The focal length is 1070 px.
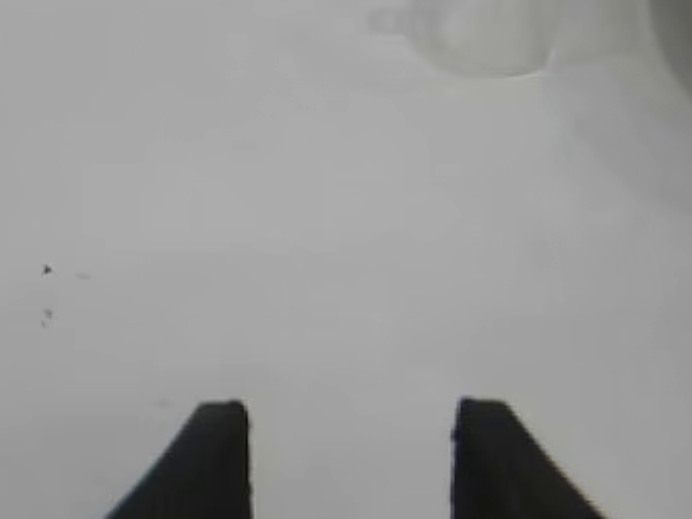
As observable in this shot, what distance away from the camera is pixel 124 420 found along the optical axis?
37.1cm

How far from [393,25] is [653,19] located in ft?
0.38

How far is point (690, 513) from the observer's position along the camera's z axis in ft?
1.14

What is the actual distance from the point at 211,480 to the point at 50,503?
276 millimetres

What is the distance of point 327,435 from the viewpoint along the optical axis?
36.6 centimetres

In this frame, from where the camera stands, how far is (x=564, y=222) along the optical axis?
41.3cm

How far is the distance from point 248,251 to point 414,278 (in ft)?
0.21

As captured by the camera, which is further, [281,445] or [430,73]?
[430,73]

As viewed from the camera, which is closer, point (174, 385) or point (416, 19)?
point (174, 385)

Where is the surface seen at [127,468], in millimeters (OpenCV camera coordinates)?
(-74, 70, 361)

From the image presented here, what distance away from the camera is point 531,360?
380mm

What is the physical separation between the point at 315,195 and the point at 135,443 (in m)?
0.12

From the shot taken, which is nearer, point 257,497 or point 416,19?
point 257,497

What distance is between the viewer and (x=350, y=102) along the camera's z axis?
448 mm

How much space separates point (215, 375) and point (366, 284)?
0.215ft

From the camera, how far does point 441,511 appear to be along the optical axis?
1.151ft

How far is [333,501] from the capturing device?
354mm

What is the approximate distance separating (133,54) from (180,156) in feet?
0.20

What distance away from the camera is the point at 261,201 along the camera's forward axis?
0.42 meters

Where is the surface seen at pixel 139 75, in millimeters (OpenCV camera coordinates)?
(-89, -79, 458)

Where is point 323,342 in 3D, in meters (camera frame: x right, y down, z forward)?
(-0.008, 0.030, 0.386)
